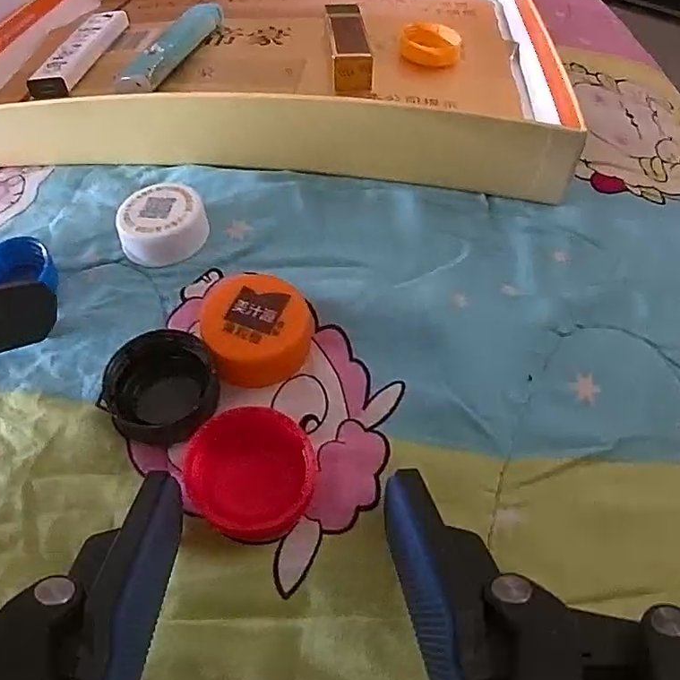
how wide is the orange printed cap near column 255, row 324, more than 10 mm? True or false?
True
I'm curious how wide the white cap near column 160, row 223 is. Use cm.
Best guess: 2.9 cm.
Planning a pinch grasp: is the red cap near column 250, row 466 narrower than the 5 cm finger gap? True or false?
True
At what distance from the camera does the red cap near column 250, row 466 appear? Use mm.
The camera is 129 mm from the red cap near column 250, row 466.
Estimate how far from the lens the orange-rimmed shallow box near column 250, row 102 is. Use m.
It's about 0.173 m away.
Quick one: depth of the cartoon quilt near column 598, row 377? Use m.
It's roughly 0.140 m from the lens.
